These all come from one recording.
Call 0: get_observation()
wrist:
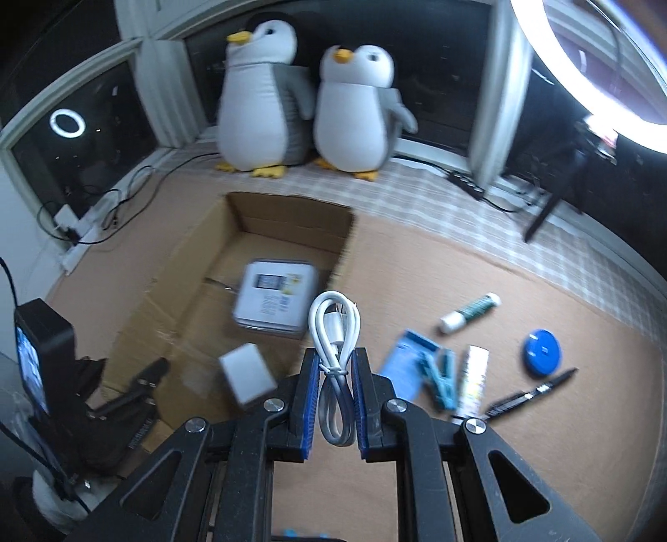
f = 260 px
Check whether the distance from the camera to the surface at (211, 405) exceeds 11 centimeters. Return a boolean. true
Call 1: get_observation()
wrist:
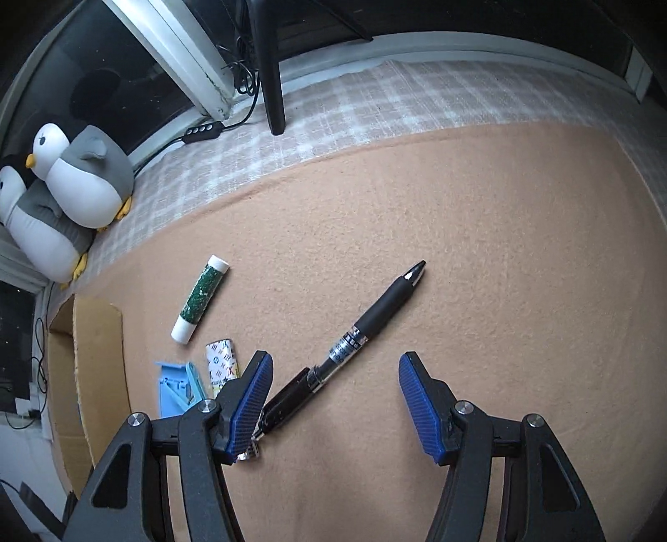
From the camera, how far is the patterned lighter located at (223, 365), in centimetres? 15.2
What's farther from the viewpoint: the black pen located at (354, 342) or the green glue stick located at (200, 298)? green glue stick
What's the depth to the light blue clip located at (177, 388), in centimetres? 16.3
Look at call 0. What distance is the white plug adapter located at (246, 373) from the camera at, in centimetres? 19.0
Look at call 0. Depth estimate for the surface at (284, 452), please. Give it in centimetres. 6.2
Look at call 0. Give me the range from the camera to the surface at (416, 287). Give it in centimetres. 25.9
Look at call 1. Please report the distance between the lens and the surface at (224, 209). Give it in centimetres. 20.1
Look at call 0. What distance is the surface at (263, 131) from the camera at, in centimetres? 33.6
